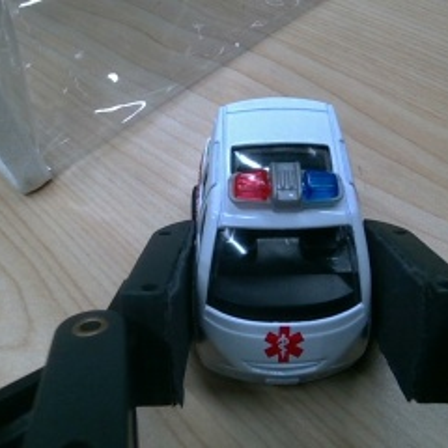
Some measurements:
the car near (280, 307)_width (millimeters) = 34
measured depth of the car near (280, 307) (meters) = 0.076
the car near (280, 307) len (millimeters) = 63
